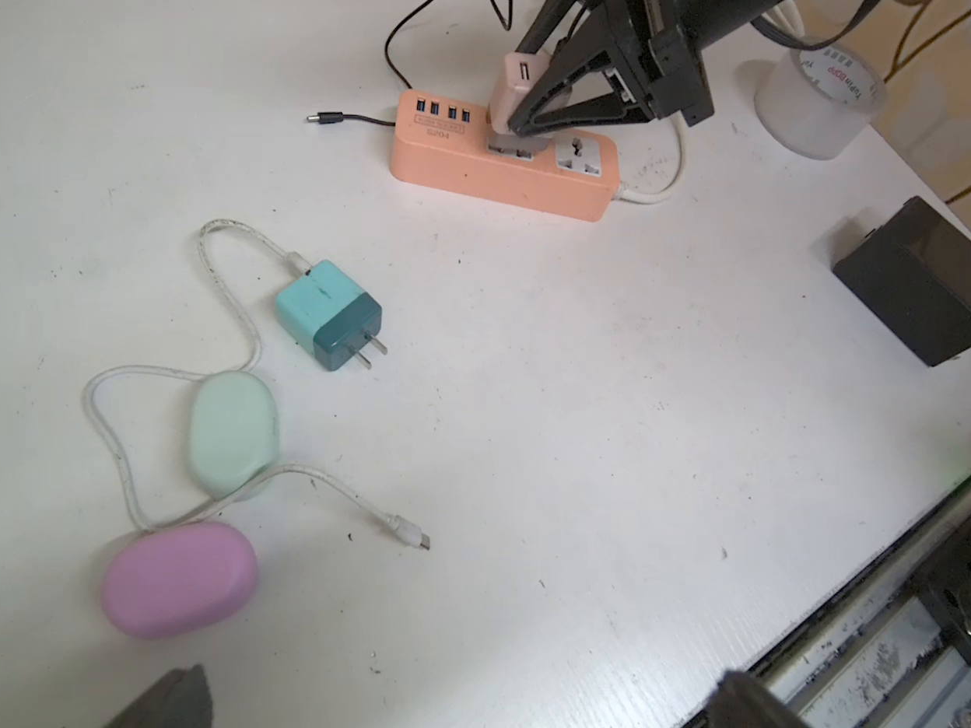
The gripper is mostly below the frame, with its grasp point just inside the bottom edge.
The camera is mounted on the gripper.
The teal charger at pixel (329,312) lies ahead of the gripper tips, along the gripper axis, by 8.1 in.
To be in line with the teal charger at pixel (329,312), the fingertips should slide 2.7 in left.
